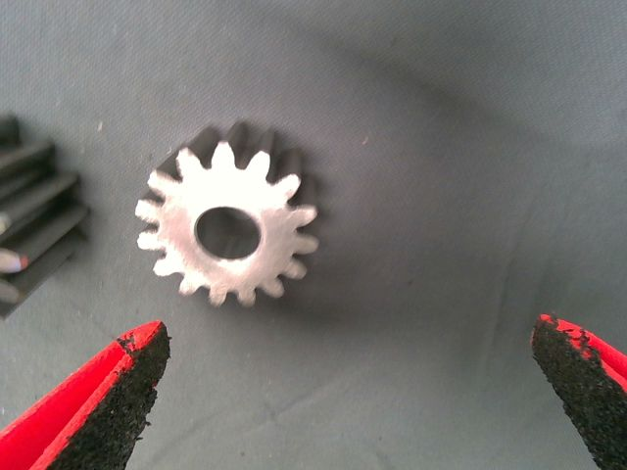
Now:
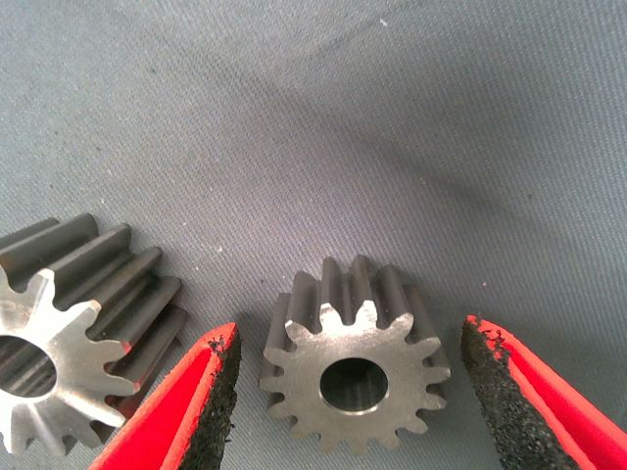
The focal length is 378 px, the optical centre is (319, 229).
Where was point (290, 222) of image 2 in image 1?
[163, 93]
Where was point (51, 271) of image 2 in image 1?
out of view
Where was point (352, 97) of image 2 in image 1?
out of view
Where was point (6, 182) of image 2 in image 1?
out of view
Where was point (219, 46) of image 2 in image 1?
out of view
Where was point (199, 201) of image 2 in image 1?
[66, 77]
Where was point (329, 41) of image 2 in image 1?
out of view
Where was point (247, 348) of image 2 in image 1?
hidden
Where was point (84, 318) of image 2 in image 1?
out of view
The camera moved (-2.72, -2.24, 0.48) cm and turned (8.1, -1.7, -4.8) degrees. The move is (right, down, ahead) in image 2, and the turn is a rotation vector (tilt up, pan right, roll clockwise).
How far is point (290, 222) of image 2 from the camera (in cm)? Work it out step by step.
In image 1: (163, 93)
Lens distortion: small
With the camera's turn undone = (163, 93) rotated by (-8.1, 1.7, 4.8) degrees = (191, 141)
Shift in x = 191 - 290 = -99 px
Pixels from centre = 191 - 319 = -128 px
Depth = (focal length × move right - pixels from centre × move ahead) / shift = (378 × (-2.72) - (-128) × 0.48) / (-99) = (-1028.16 - (-61.44)) / (-99) = -966.72 / (-99) = 9.8 cm
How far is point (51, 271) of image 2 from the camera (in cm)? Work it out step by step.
In image 1: out of view, so can't triangulate
Depth by eye ≈ 7.2 cm
